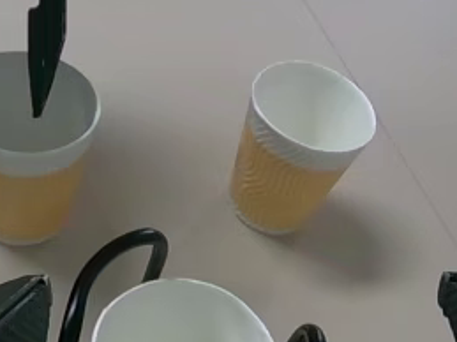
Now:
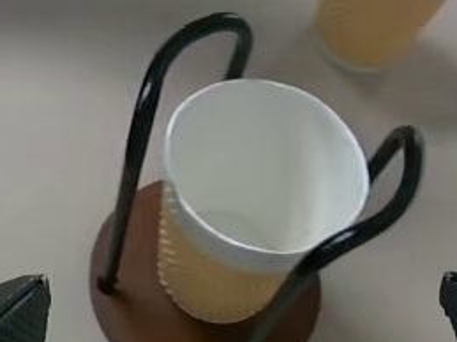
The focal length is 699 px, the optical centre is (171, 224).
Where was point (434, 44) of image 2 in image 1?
[340, 202]
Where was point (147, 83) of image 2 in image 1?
[73, 300]
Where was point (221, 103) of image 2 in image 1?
[142, 303]
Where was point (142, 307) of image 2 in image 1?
out of view
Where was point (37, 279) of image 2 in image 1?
on the gripper
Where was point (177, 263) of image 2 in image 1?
out of view
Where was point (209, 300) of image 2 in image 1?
out of view
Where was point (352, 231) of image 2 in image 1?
out of view
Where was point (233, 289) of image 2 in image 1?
out of view
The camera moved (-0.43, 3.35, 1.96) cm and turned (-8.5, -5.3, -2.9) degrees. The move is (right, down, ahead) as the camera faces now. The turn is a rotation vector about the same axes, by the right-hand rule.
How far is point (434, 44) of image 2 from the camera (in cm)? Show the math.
Match in image 1: (340, 202)
Lens distortion: small
With the camera's turn undone = (340, 202) rotated by (8.5, 5.3, 2.9) degrees = (417, 106)
Parallax in y = 106 - 44 = 62 px
Pixels from centre = 106 - 224 = -118 px
Depth = (focal length × move down - pixels from centre × move ahead) / parallax = (699 × 3.35 - (-118) × 1.96) / 62 = (2341.65 - (-231.28)) / 62 = 2572.93 / 62 = 41.5 cm
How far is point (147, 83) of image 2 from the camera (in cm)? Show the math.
Match in image 1: (73, 300)
Lens distortion: small
With the camera's turn undone = (73, 300) rotated by (8.5, 5.3, 2.9) degrees = (138, 192)
Parallax in y = 192 - 83 = 109 px
Pixels from centre = 192 - 224 = -32 px
Depth = (focal length × move down - pixels from centre × move ahead) / parallax = (699 × 3.35 - (-32) × 1.96) / 109 = (2341.65 - (-62.72)) / 109 = 2404.37 / 109 = 22.1 cm
